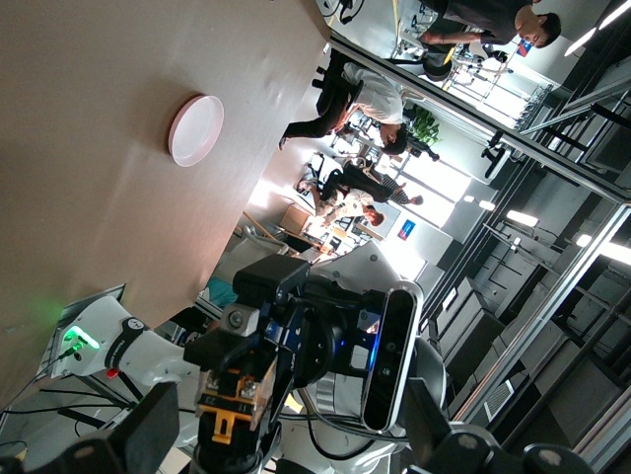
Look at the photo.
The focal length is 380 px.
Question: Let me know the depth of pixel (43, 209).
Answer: 25.7 in

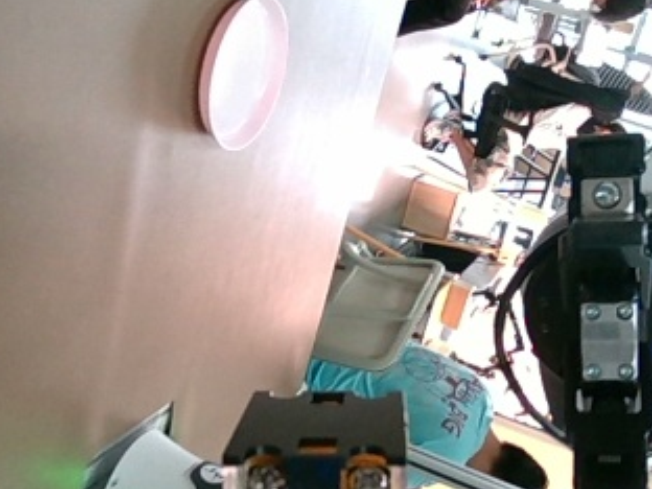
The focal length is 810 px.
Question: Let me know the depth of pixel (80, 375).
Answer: 34.9 in

